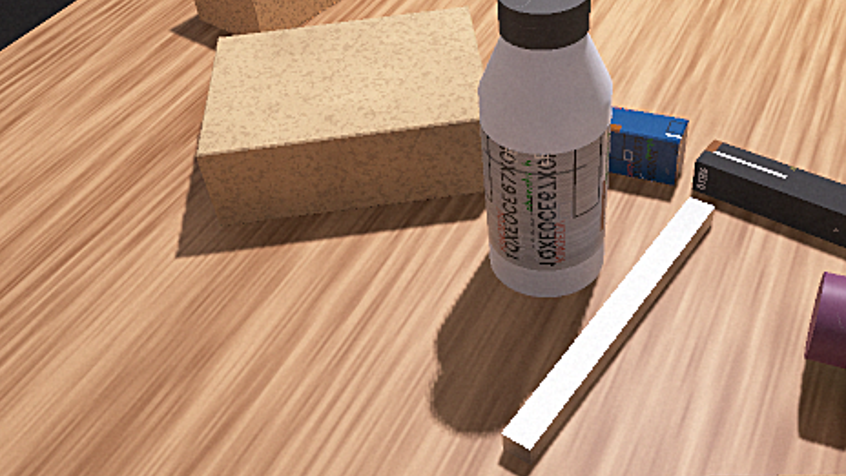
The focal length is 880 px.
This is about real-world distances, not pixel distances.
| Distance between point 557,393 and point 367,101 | 0.157 metres |
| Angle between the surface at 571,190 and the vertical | 0° |
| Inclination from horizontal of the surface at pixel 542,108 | 66° |
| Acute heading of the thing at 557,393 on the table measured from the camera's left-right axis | 52° |
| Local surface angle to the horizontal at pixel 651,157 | 90° |
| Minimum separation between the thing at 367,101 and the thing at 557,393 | 0.077 metres |
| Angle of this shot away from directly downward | 47° |
